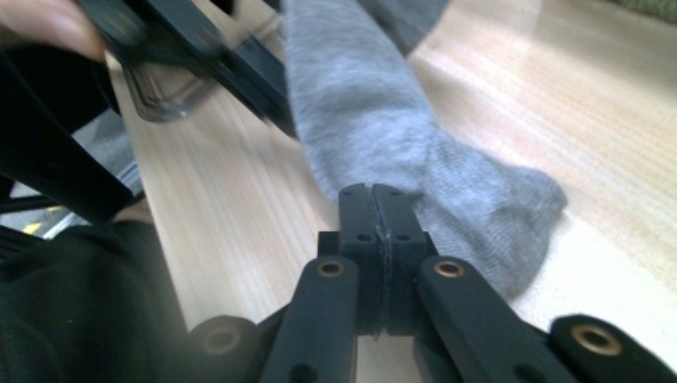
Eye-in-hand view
So how far away from us is pixel (446,157) in this picture? 0.093 metres or so.
Distance of pixel (300,222) from the lens? It's 0.136 metres away.
So how far away from us is pixel (454,64) in this picture? Roughly 0.144 metres.
How far does the camera sit from pixel (82,136)? Around 1.579 metres.
How far back from pixel (657,345) is pixel (657,50) along the optical axis? Around 0.032 metres deeper.
What distance is pixel (337,37) from the camera at? About 0.098 metres.
